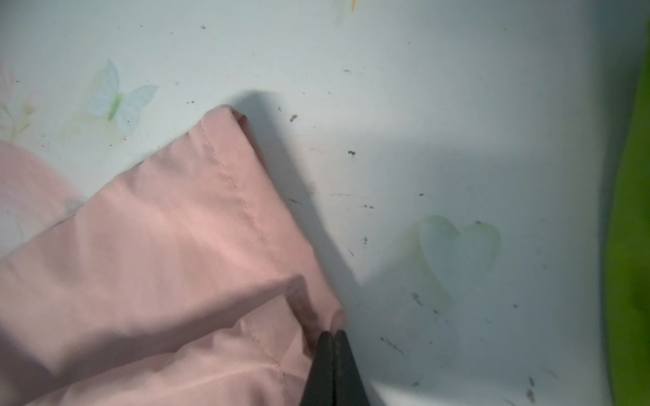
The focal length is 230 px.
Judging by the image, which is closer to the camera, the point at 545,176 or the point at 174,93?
the point at 545,176

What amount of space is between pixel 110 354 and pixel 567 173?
0.215 metres

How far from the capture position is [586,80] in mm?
95

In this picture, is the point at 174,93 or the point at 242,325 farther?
the point at 174,93

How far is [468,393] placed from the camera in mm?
92

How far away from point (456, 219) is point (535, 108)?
55 millimetres

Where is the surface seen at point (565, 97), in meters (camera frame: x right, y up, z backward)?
(0.099, 0.045, -0.096)

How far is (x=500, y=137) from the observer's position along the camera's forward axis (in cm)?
9.8

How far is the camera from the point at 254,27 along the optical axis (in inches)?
4.71

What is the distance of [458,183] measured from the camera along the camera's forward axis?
99mm

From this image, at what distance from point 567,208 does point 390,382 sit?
3.89 inches

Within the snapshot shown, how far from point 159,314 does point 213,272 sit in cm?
3.1

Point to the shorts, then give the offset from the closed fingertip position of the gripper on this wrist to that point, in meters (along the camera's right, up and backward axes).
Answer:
[176, 263], offset (-0.070, 0.028, -0.012)

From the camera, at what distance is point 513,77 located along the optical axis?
0.100m

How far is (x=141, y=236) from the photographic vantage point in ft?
0.359

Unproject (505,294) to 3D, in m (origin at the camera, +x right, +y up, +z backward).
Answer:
(0.072, -0.032, -0.093)

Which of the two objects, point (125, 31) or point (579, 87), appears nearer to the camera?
point (579, 87)

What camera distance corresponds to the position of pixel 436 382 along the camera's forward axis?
9.4cm
